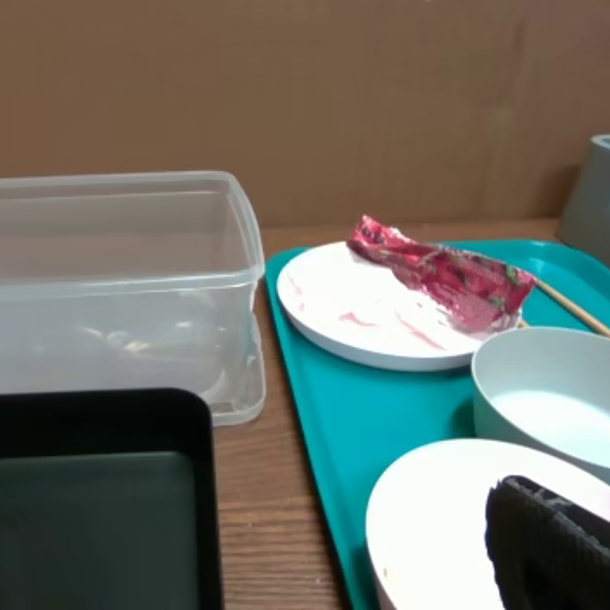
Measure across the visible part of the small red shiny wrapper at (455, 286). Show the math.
Physical size: about 12.3 cm
Edges: (353, 252), (518, 308)
Apparent size = sqrt((518 - 353)^2 + (308 - 252)^2) = 174 px
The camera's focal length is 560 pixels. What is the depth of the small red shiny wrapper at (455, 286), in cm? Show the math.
Distance from the camera = focal length * physical size / apparent size = 560 * 12.3 / 174 = 39.6 cm
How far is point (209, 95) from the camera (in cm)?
55.6
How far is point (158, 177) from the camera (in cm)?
44.8
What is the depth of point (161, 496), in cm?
30.1
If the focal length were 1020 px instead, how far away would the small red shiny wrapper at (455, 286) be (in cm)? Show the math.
Distance from the camera = focal length * physical size / apparent size = 1020 * 12.3 / 174 = 72.1 cm
